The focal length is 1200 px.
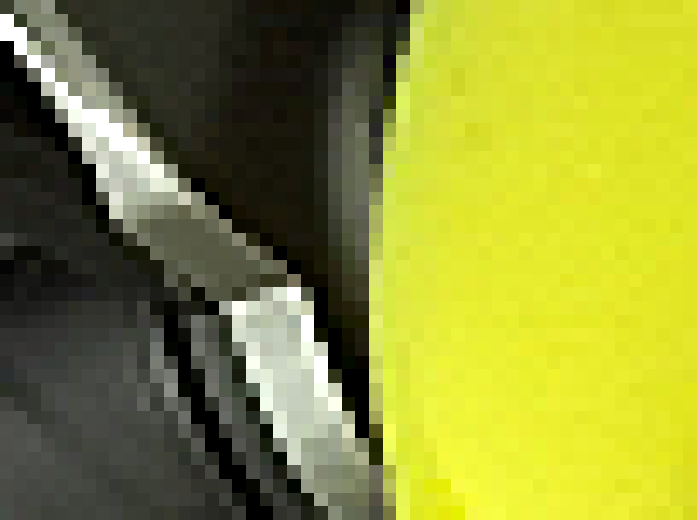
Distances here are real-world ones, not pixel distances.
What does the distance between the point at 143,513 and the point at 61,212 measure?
2.49 inches

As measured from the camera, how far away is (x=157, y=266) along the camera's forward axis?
0.628ft

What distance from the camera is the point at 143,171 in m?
0.18

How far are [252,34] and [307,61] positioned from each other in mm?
11

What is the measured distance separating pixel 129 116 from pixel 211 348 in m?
0.04

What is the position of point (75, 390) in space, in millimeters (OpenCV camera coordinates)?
(-45, 22, 217)

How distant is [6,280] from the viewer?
0.754 feet

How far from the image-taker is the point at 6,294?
0.752 feet

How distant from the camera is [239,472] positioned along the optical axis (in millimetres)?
205

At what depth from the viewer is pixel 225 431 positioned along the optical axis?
20.4cm

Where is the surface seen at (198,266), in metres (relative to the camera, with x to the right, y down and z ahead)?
(-0.021, 0.001, 0.186)

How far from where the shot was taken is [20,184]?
0.576 ft

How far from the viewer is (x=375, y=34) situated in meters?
0.22

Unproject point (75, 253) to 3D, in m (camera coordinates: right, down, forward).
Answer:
(-0.039, -0.001, 0.189)

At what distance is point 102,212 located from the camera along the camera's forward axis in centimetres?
18.2
